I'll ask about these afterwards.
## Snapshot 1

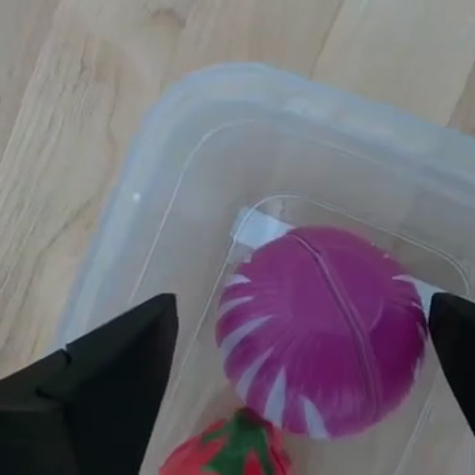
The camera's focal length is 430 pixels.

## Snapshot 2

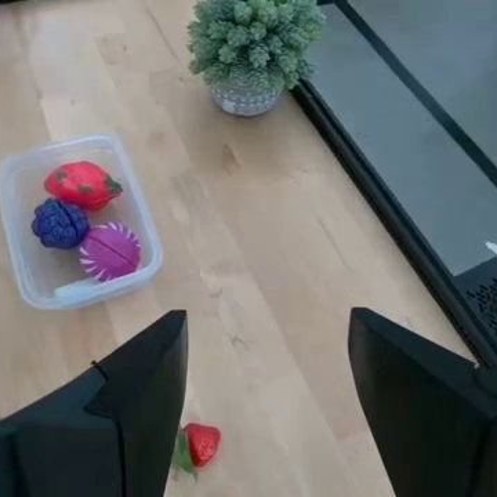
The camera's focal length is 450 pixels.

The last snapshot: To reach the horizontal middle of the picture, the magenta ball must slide right.
